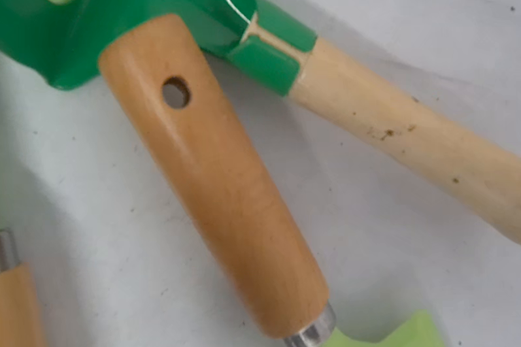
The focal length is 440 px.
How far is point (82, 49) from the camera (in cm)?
10.7
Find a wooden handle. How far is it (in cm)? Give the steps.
Position in the image: (195, 138)
Edges: (132, 30), (308, 324)
Span in the image = √((308 − 132)² + (324 − 30)²) = 343 px
Actual span ≈ 7.9 cm
Distance from the camera = focal length × actual span / span in the image = 440 × 7.9 / 343 = 10.1 cm
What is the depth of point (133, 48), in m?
0.098
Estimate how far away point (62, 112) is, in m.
0.115
